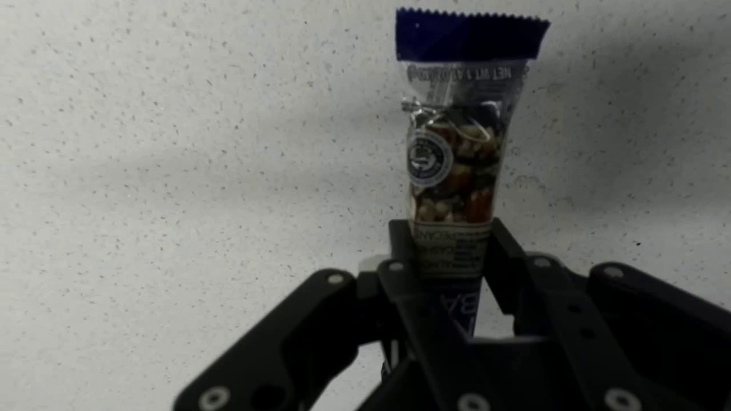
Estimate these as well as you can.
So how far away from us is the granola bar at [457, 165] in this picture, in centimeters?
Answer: About 13.2 centimeters.
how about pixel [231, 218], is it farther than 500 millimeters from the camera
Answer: No.
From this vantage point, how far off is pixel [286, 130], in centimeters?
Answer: About 26.7 centimeters.
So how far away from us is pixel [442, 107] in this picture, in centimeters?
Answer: About 12.6 centimeters.
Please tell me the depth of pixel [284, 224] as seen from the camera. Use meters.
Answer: About 0.303 meters.
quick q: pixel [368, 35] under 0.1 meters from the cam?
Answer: No.
